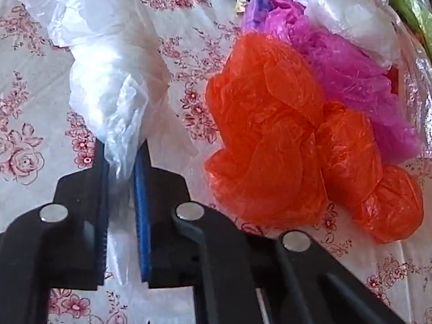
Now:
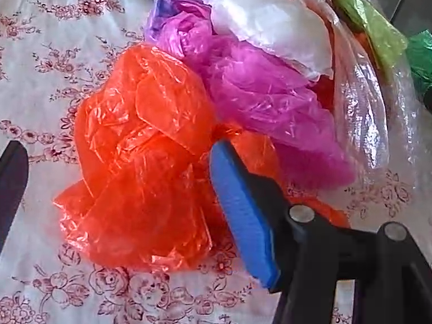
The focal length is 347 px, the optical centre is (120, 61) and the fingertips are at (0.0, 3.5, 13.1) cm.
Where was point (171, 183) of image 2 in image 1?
[300, 149]
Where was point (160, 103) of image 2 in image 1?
[286, 82]
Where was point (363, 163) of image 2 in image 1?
[423, 141]
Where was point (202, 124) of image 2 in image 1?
[318, 101]
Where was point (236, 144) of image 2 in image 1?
[344, 118]
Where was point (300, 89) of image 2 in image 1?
[379, 75]
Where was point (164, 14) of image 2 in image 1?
[263, 8]
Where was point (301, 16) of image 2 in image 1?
[378, 15]
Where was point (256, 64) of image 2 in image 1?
[349, 53]
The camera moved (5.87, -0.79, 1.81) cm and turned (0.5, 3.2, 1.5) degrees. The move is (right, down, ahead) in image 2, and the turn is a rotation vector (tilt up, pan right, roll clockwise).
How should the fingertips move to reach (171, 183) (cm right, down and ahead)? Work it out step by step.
In image 1: (300, 149)
Lens distortion: too large to triangulate
Estimated depth ≈ 12.9 cm
Right of the camera ≈ 2.0 cm
Down from the camera ≈ 4.8 cm
Offset = (right, down, depth) − fingertips = (2.0, 4.8, 12.9) − (0.0, 3.5, 13.1) = (2.0, 1.3, -0.2) cm
Between the fingers? maybe
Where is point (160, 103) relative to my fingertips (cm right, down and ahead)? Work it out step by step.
In image 1: (286, 82)
Lens distortion: too large to triangulate
Estimated depth ≈ 15.1 cm
Right of the camera = (x − centre x) × depth ÷ focal length = (160 − 120) × 15.1 ÷ 347 = 1.7 cm
Down from the camera = (y − centre y) × depth ÷ focal length = (103 − 61) × 15.1 ÷ 347 = 1.8 cm
Offset = (right, down, depth) − fingertips = (1.7, 1.8, 15.1) − (0.0, 3.5, 13.1) = (1.7, -1.7, 2.0) cm
Between the fingers? no
